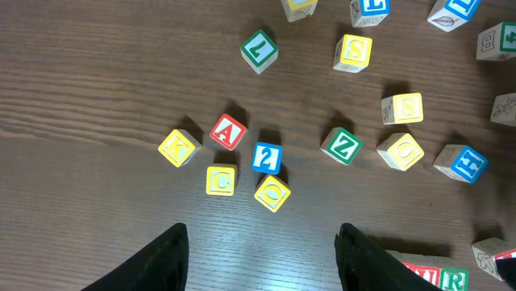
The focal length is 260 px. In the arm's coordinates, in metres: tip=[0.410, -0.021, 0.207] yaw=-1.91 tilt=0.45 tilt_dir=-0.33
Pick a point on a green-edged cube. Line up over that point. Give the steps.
Green-edged cube: at (341, 145)
Where the gripper would land: (259, 173)
Gap right in the image ≈ 0.087 m
Gap up in the image ≈ 0.034 m
Image right, in the arm's axes = (cos(yaw), sin(yaw)) = (cos(-1.91), sin(-1.91)) = (-0.333, -0.943)
Image up, in the arm's axes = (-sin(yaw), cos(yaw)) = (0.943, -0.333)
Move = gap right × image right + gap up × image up = 0.087 × (-0.333, -0.943) + 0.034 × (0.943, -0.333) = (0.003, -0.093) m
Goal = tip + move = (0.410, -0.021) + (0.003, -0.093) = (0.413, -0.114) m
Length of the move = √(0.003² + (-0.093)²) = 0.093 m
Already lined up (within 0.02 m)? 0.093 ≥ 0.02, so no
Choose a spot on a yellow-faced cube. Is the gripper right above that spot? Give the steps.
Yellow-faced cube: at (272, 192)
Where the gripper would land: (259, 173)
Gap right in the image ≈ 0.015 m
Gap up in the image ≈ -0.017 m
Image right, in the arm's axes = (cos(yaw), sin(yaw)) = (cos(-1.91), sin(-1.91)) = (-0.333, -0.943)
Image up, in the arm's axes = (-sin(yaw), cos(yaw)) = (0.943, -0.333)
Move = gap right × image right + gap up × image up = 0.015 × (-0.333, -0.943) + (-0.017) × (0.943, -0.333) = (-0.021, -0.008) m
Goal = tip + move = (0.410, -0.021) + (-0.021, -0.008) = (0.389, -0.029) m
Length of the move = √((-0.021)² + (-0.008)²) = 0.022 m
Lined up (within 0.02 m)? 0.022 ≥ 0.02, so no
